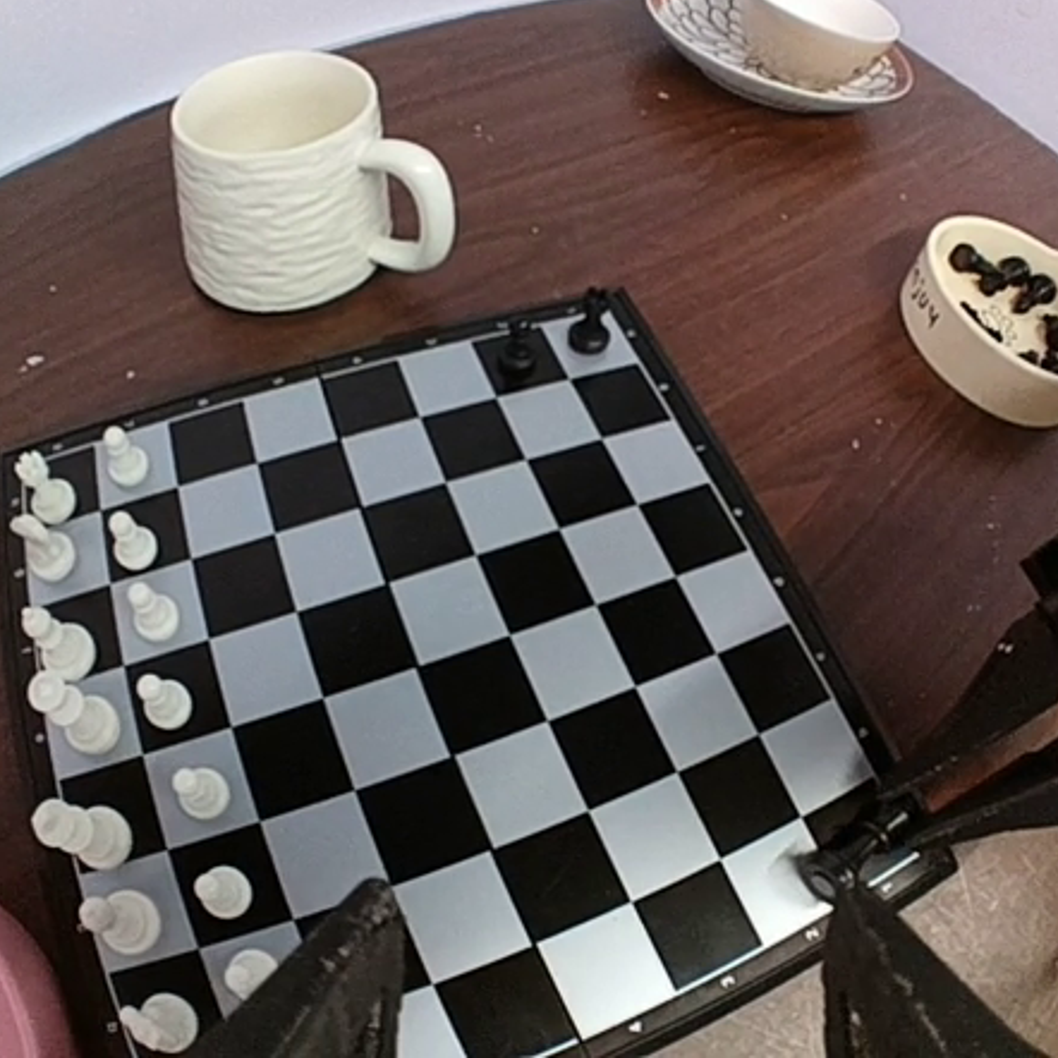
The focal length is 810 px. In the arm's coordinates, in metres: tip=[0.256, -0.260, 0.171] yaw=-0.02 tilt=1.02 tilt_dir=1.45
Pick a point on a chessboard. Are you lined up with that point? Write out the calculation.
Chessboard: pixel (503, 661)
Going straight down, the gripper lands at: (532, 956)
Error right in the picture: about -0.013 m
Error up in the picture: about 0.094 m
Picture right, in the arm's axes = (cos(yaw), sin(yaw)) = (cos(-0.02), sin(-0.02)) = (1.000, -0.020)
Picture up, in the arm's axes = (-sin(yaw), cos(yaw)) = (0.020, 1.000)
Move = error right * picture right + error up * picture up = -0.013 * (1.000, -0.020) + 0.094 * (0.020, 1.000) = (-0.011, 0.094) m
Goal = tip + move = (0.256, -0.260) + (-0.011, 0.094) = (0.245, -0.166) m
Distance to move = sqrt((-0.011)^2 + 0.094^2) = 0.095 m
Lined up (within 0.02 m)? 0.095 >= 0.02, so no
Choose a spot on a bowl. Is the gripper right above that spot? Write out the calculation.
Bowl: pixel (977, 350)
Going straight down, the gripper lands at: (532, 956)
Error right in the picture: about 0.204 m
Error up in the picture: about 0.263 m
Picture right, in the arm's axes = (cos(yaw), sin(yaw)) = (cos(-0.02), sin(-0.02)) = (1.000, -0.020)
Picture up, in the arm's axes = (-sin(yaw), cos(yaw)) = (0.020, 1.000)
Move = error right * picture right + error up * picture up = 0.204 * (1.000, -0.020) + 0.263 * (0.020, 1.000) = (0.209, 0.259) m
Goal = tip + move = (0.256, -0.260) + (0.209, 0.259) = (0.465, -0.001) m
Distance to move = sqrt(0.209^2 + 0.259^2) = 0.333 m
Lined up (within 0.02 m)? 0.333 >= 0.02, so no
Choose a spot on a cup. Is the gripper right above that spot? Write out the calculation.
Cup: pixel (286, 159)
Going straight down, the gripper lands at: (532, 956)
Error right in the picture: about -0.118 m
Error up in the picture: about 0.256 m
Picture right, in the arm's axes = (cos(yaw), sin(yaw)) = (cos(-0.02), sin(-0.02)) = (1.000, -0.020)
Picture up, in the arm's axes = (-sin(yaw), cos(yaw)) = (0.020, 1.000)
Move = error right * picture right + error up * picture up = -0.118 * (1.000, -0.020) + 0.256 * (0.020, 1.000) = (-0.113, 0.258) m
Goal = tip + move = (0.256, -0.260) + (-0.113, 0.258) = (0.143, -0.002) m
Distance to move = sqrt((-0.113)^2 + 0.258^2) = 0.282 m
Lined up (within 0.02 m)? 0.282 >= 0.02, so no
